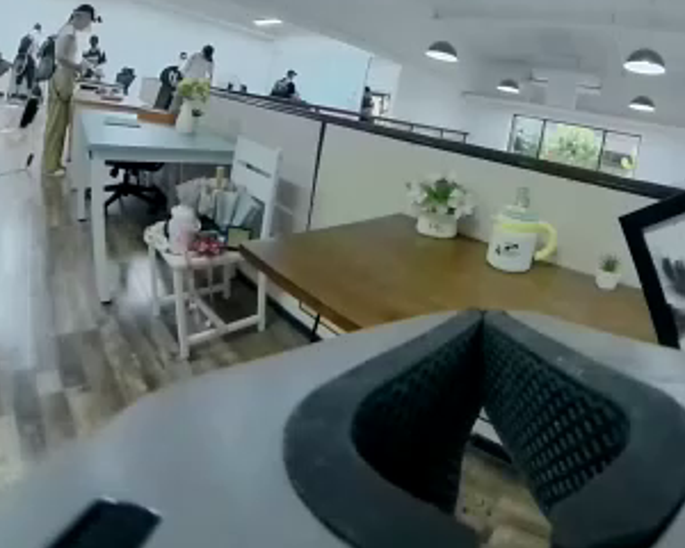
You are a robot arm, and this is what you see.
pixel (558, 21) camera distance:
132 inches
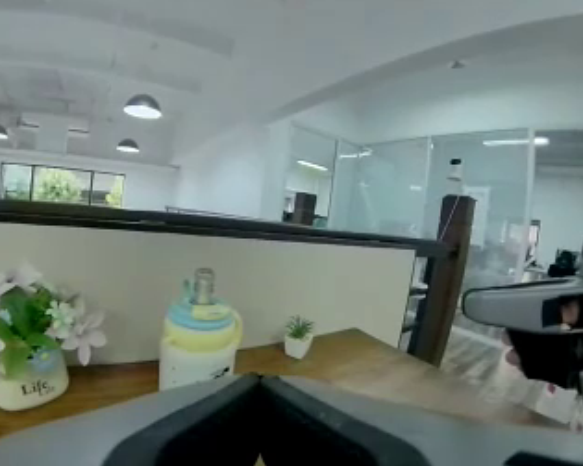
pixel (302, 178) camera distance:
151 inches
